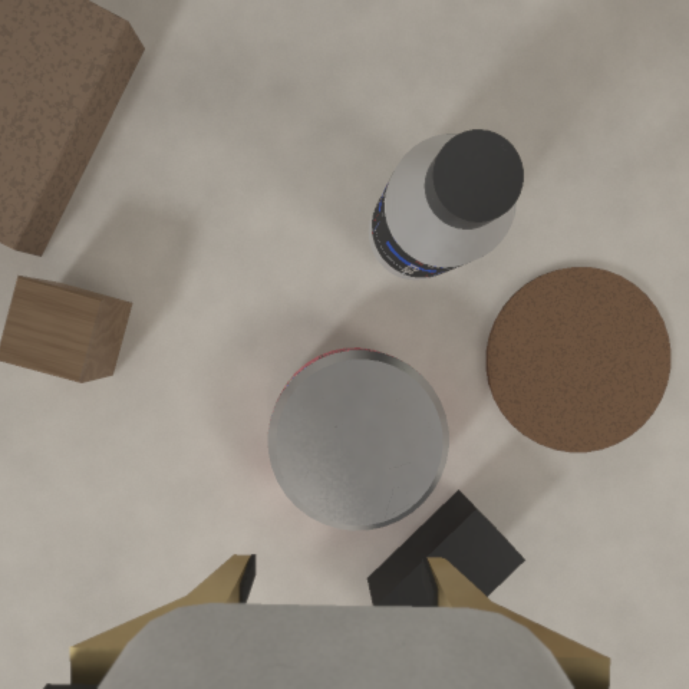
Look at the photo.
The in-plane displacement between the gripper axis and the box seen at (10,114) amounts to 15.0 cm left and 16.4 cm up.
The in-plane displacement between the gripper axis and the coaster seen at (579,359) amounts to 12.5 cm right and 4.9 cm up.
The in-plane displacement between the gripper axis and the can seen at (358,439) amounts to 0.8 cm right and 1.5 cm up.
